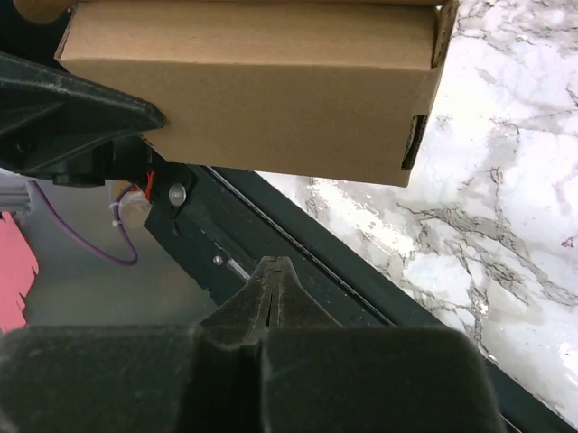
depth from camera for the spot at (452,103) 11.4 inches
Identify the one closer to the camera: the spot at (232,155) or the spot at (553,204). the spot at (232,155)
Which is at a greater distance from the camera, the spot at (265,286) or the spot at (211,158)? the spot at (211,158)
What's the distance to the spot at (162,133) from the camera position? 6.4 inches
